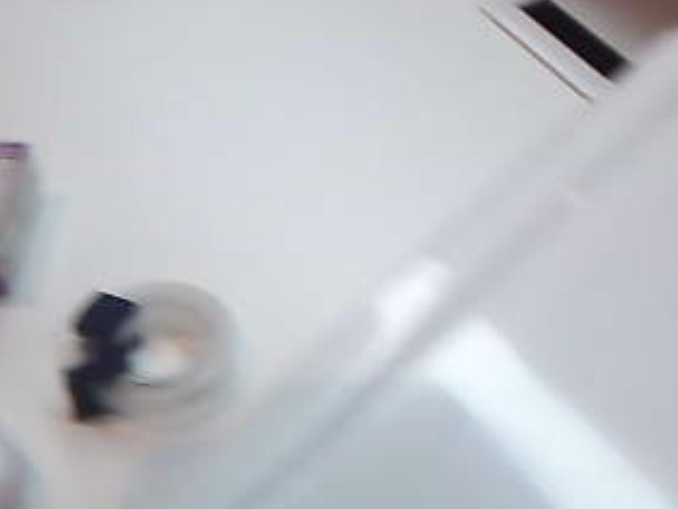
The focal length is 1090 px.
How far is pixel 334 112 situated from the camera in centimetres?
43.7

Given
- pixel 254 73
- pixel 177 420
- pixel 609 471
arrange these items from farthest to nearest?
pixel 254 73
pixel 177 420
pixel 609 471

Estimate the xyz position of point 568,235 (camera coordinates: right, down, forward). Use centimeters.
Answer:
(7.3, -0.6, 35.1)

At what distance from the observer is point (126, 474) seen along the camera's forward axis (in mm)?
325

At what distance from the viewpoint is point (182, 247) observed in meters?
0.389

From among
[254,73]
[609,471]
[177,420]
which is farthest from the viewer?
[254,73]

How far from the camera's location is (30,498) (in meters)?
0.321

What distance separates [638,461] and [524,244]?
0.081 metres

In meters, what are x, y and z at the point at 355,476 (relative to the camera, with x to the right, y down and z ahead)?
(0.005, 0.061, 0.301)

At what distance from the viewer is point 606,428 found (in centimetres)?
30.7

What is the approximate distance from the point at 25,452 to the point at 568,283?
6.83 inches

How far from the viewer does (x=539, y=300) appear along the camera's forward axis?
13.17 inches

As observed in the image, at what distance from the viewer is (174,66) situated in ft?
1.514

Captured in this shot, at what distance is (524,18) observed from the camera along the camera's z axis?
473mm

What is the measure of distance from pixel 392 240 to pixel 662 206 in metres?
0.092

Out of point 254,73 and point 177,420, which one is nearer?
point 177,420

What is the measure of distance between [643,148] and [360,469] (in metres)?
0.165

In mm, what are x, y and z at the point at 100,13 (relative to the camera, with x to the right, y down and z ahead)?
(-106, -107, 491)

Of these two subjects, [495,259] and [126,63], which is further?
[126,63]

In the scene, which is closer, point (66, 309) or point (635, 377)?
point (635, 377)

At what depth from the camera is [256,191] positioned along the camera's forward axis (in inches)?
16.01

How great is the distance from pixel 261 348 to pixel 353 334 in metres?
0.031
